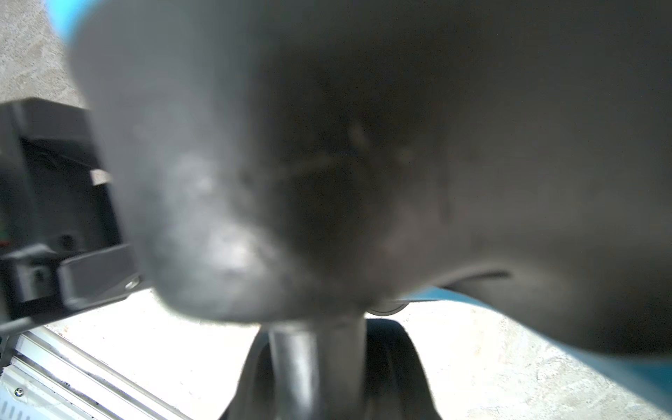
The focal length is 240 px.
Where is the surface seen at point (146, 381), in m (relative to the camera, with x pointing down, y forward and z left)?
(0.170, 0.275, 0.207)

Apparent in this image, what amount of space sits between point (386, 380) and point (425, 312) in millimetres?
193

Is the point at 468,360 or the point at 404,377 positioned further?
the point at 468,360

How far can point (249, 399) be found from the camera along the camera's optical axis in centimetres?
6.3

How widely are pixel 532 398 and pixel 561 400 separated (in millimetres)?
26

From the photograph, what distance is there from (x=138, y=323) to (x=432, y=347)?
32.3 cm

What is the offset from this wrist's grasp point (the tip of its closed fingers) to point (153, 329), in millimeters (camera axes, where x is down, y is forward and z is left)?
(59, 173, 193)

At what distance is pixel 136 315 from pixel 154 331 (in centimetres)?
2.7

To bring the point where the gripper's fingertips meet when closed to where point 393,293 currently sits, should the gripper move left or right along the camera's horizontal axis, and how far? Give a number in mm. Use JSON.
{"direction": "right", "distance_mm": 17}

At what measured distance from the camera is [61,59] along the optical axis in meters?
0.25

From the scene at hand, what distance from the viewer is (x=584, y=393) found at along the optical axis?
225mm

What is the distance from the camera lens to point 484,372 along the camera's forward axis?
233mm

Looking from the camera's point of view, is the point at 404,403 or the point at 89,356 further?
the point at 89,356

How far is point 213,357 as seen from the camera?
26.2cm

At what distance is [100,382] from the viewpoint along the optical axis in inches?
11.04

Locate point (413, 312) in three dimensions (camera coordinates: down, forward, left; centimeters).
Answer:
(8.1, 23.4, -8.9)

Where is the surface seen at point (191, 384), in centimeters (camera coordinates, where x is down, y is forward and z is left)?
(17.0, 26.9, 15.1)

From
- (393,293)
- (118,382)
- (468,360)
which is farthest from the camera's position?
(118,382)

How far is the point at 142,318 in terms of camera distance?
0.27 metres

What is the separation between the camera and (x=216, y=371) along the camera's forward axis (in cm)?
26.3

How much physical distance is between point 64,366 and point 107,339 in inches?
2.69

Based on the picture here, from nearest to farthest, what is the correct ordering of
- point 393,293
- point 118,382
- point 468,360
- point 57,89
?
point 393,293
point 468,360
point 57,89
point 118,382

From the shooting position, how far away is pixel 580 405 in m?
0.23

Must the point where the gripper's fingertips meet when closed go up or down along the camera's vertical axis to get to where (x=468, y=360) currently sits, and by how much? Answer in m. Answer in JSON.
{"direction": "down", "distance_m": 0.075}

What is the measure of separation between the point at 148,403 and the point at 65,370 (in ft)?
0.36

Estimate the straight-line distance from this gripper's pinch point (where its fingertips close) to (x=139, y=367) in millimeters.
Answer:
298

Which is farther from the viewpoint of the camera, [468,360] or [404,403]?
[468,360]
